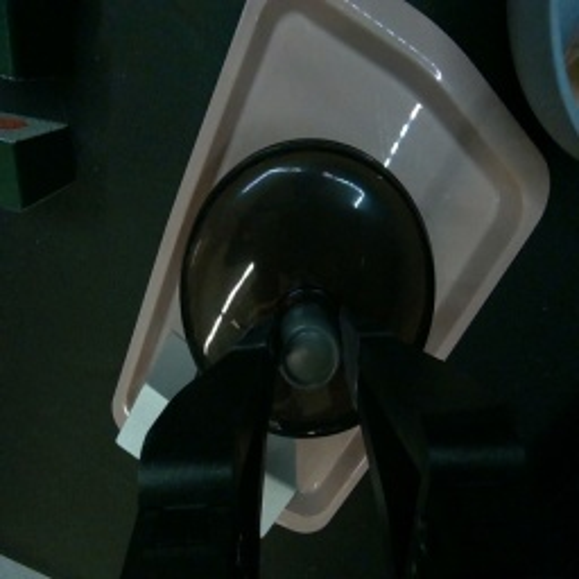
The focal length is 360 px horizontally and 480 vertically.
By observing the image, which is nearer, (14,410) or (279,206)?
(279,206)

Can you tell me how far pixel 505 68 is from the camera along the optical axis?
0.149 m

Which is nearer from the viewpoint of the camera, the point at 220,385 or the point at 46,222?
the point at 220,385

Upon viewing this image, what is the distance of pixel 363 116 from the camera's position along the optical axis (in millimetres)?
159

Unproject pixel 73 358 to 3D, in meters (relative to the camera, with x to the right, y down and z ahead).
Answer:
(-0.130, 0.031, 0.213)

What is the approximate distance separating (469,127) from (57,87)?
187mm

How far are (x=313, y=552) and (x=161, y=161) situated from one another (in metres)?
0.220

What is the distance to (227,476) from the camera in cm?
7.0

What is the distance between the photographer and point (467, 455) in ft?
0.231

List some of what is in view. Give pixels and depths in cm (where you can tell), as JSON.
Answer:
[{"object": "central knob", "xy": [308, 344]}, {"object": "pink tray", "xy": [442, 141], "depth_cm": 16.0}]

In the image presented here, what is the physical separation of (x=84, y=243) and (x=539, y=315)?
242mm

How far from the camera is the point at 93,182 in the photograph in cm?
17.8

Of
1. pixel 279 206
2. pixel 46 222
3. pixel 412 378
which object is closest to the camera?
pixel 412 378

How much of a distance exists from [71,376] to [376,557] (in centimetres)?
22.4

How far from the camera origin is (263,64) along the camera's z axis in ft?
0.509

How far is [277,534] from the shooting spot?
0.250 metres

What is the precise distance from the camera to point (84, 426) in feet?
0.752

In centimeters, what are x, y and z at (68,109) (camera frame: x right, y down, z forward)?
(-10.5, -6.5, 16.8)
